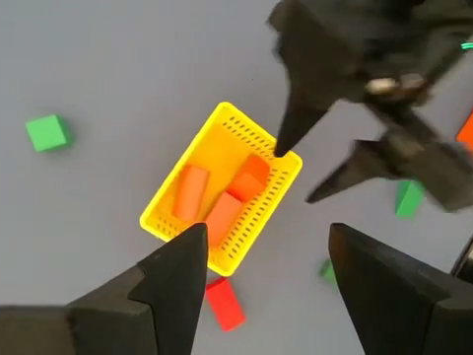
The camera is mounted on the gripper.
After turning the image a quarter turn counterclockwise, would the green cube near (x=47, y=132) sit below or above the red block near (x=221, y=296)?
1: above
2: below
2
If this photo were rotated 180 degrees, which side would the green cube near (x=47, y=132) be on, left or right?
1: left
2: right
2
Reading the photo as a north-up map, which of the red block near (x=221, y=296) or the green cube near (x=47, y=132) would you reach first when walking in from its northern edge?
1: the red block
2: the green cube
2
